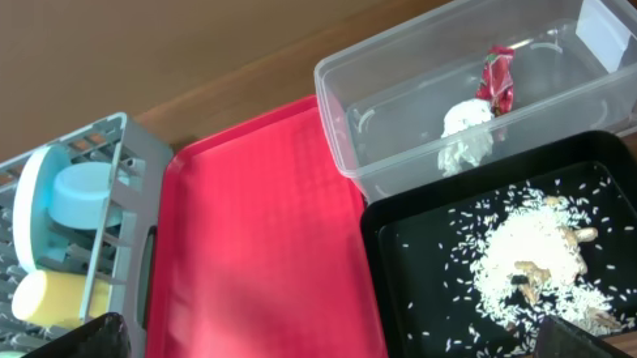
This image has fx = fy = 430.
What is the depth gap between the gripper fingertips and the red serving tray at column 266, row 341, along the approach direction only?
28.0 cm
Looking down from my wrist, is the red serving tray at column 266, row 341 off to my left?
yes
